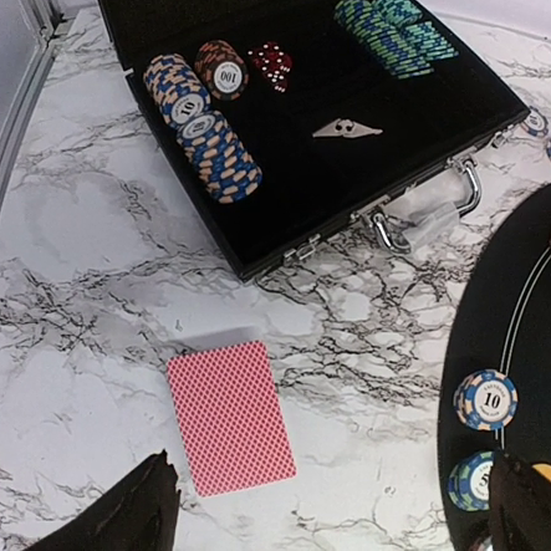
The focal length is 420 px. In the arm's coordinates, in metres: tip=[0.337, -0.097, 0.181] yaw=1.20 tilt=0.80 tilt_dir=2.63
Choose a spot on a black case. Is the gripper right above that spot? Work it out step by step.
Black case: at (166, 3)
Spot straight below the gripper: (294, 437)
Error right in the picture ~ -0.113 m
Error up in the picture ~ 0.298 m
Picture right, in the arm's axes = (cos(yaw), sin(yaw)) = (cos(1.20), sin(1.20)) = (0.362, 0.932)
Picture up, in the arm's axes = (-sin(yaw), cos(yaw)) = (-0.932, 0.362)
Move = error right * picture right + error up * picture up = -0.113 * (0.362, 0.932) + 0.298 * (-0.932, 0.362) = (-0.319, 0.003) m
Goal = tip + move = (0.337, -0.097) + (-0.319, 0.003) = (0.018, -0.094) m
Distance to move = sqrt((-0.319)**2 + 0.003**2) = 0.319 m
Lined up (within 0.02 m)? 0.319 >= 0.02, so no
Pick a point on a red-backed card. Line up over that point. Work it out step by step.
Red-backed card: at (229, 417)
Spot straight below the gripper: (294, 437)
Error right in the picture ~ -0.040 m
Error up in the picture ~ 0.012 m
Picture right, in the arm's axes = (cos(yaw), sin(yaw)) = (cos(1.20), sin(1.20)) = (0.362, 0.932)
Picture up, in the arm's axes = (-sin(yaw), cos(yaw)) = (-0.932, 0.362)
Move = error right * picture right + error up * picture up = -0.040 * (0.362, 0.932) + 0.012 * (-0.932, 0.362) = (-0.026, -0.033) m
Goal = tip + move = (0.337, -0.097) + (-0.026, -0.033) = (0.311, -0.130) m
Distance to move = sqrt((-0.026)**2 + (-0.033)**2) = 0.042 m
Lined up already (within 0.02 m)? 0.042 >= 0.02, so no
